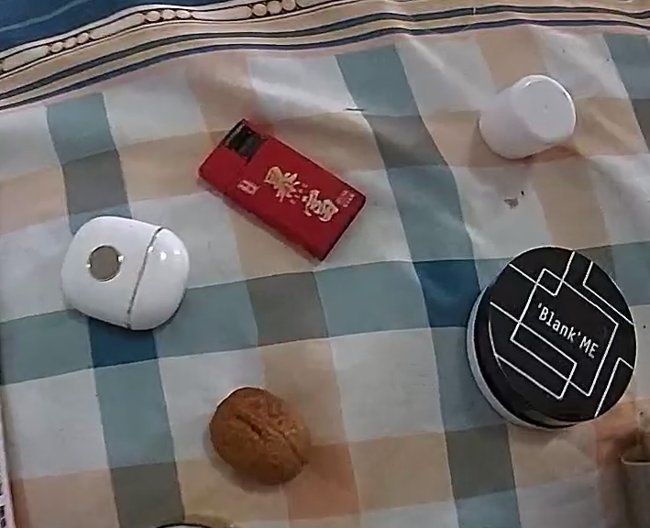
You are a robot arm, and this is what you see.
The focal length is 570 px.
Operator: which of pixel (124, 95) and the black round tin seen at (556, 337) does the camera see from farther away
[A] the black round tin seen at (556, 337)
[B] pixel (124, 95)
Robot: B
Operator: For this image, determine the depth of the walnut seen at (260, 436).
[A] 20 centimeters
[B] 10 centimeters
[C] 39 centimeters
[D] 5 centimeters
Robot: A
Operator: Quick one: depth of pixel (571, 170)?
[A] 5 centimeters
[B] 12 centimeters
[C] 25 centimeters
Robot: C
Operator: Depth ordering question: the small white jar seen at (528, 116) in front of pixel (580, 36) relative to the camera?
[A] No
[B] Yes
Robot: B
